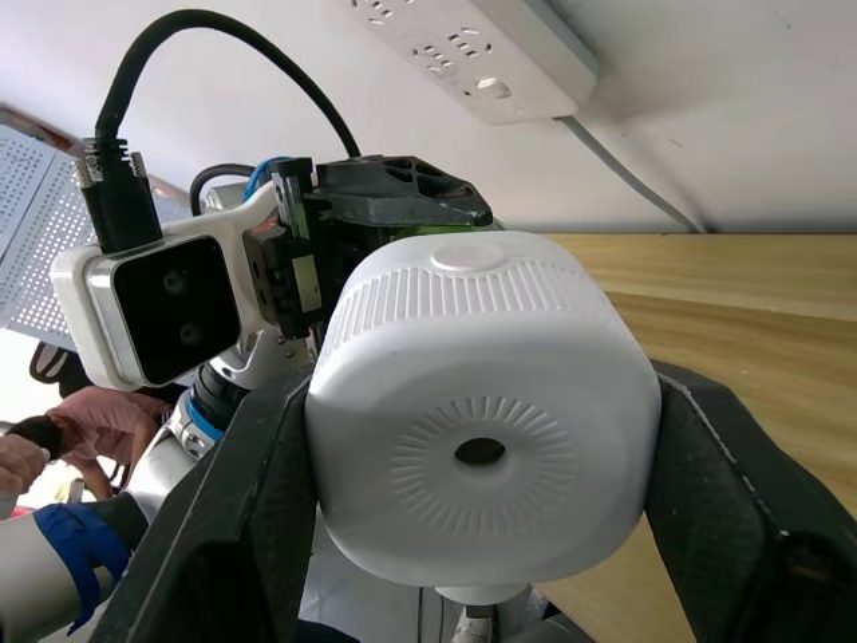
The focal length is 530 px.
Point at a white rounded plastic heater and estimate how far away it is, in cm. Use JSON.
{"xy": [484, 405], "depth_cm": 8.0}
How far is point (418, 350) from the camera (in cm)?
7.6
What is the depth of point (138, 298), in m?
0.143
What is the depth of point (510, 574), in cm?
9.4
